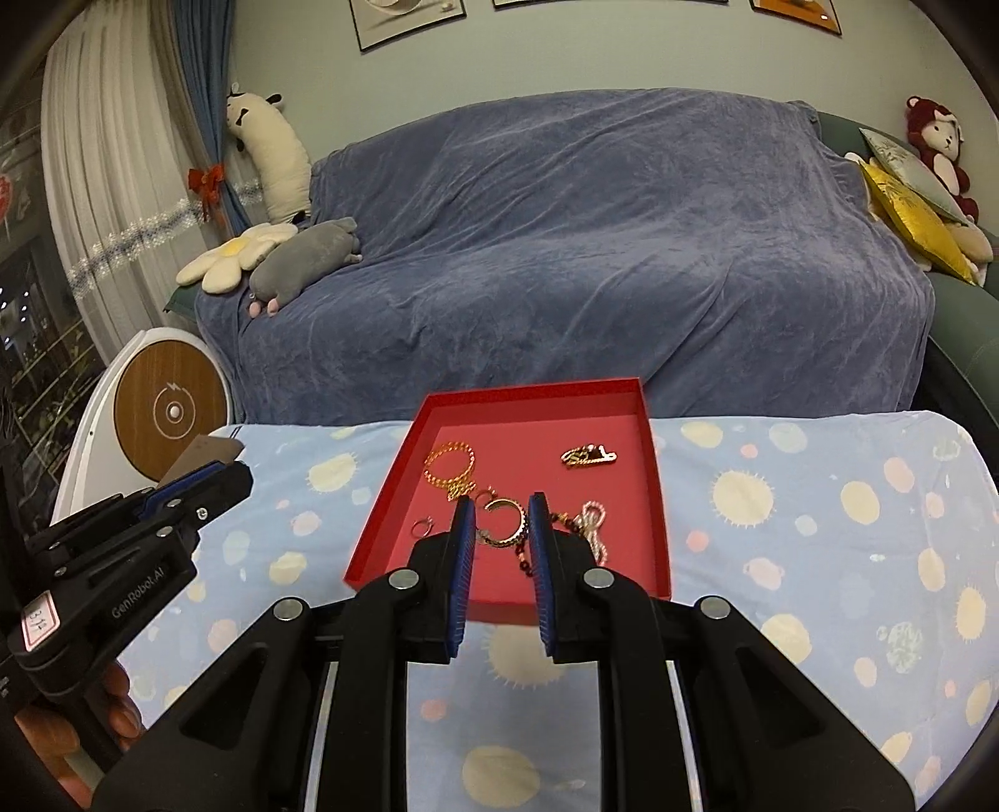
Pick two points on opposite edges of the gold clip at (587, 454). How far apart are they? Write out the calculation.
Real span ≈ 5.3 cm
Edge pixels: (560, 457), (614, 452)
Span in pixels = √((614 − 560)² + (457 − 452)²) = 54 px
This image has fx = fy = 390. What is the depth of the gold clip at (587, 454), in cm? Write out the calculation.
Depth = focal length × real span ÷ span in pixels = 390 × 5.3 ÷ 54 = 38.3 cm
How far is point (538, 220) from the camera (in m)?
1.018
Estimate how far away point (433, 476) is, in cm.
39.8
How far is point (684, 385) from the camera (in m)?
0.756
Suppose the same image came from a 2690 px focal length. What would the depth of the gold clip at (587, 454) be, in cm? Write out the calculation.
Depth = focal length × real span ÷ span in pixels = 2690 × 5.3 ÷ 54 = 264.0 cm
